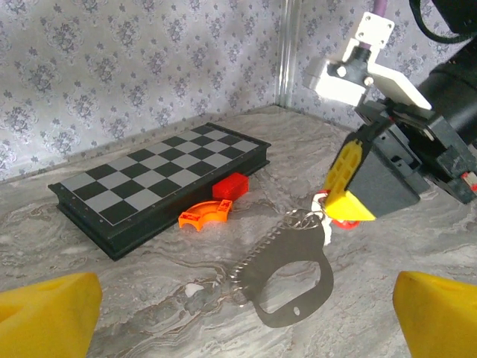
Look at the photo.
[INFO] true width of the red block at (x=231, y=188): 4.0 cm
